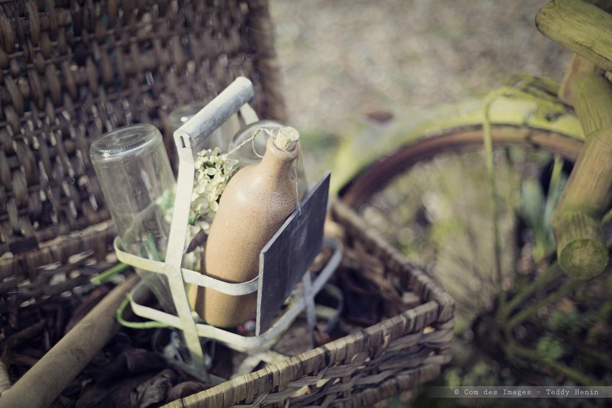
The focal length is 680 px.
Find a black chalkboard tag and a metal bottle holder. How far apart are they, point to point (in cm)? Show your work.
Black chalkboard tag: pixel (290, 253), depth ≈ 69.9 cm
Metal bottle holder: pixel (273, 255), depth ≈ 65.7 cm
Gap in the image plane ≈ 1.6 cm
Depth gap = 69.9 − 65.7 = 4.2 cm
Distance = √(gap in the image plane² + depth gap²) = √(1.6² + 4.2²) = 4.5 cm
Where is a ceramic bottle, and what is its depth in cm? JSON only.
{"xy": [247, 227], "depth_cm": 66.6}
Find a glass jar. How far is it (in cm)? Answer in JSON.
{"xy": [138, 196], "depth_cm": 74.6}
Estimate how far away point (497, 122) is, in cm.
89.2
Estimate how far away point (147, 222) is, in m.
0.756
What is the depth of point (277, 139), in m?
0.646
